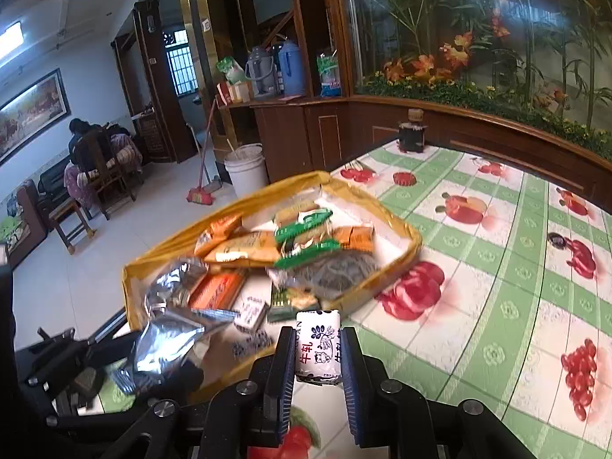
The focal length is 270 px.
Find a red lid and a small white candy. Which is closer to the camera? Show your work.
Red lid: pixel (404, 177), depth: about 42.4 cm
Small white candy: pixel (318, 350), depth: about 11.3 cm
Comparison: 11.3 < 42.4
Answer: small white candy
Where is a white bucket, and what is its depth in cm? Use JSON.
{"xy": [244, 168], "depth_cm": 176.9}
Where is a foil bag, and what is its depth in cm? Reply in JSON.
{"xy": [166, 345], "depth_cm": 15.6}
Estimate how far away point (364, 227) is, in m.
0.31
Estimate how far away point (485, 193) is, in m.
0.38
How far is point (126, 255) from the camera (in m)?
1.73
